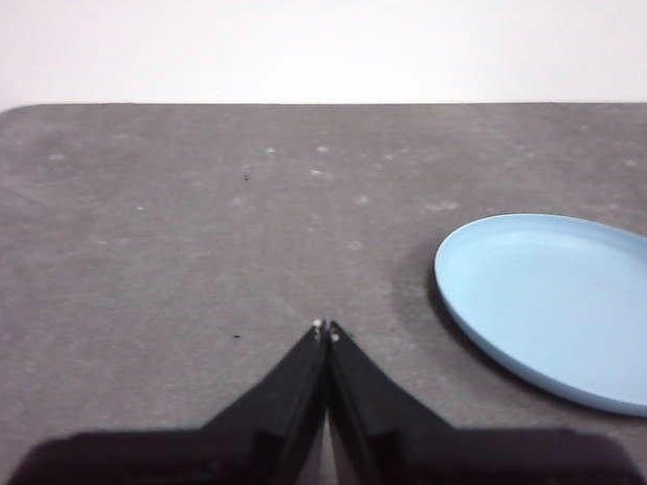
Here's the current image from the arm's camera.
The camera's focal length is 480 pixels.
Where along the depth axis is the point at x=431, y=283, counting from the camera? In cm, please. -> 36.2 cm.
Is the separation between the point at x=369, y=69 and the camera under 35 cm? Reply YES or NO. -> NO.
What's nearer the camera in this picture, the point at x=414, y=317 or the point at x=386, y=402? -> The point at x=386, y=402.
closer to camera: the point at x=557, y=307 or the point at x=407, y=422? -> The point at x=407, y=422.
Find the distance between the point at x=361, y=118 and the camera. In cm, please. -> 69.9 cm.
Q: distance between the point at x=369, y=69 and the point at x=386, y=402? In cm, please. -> 71.8 cm.
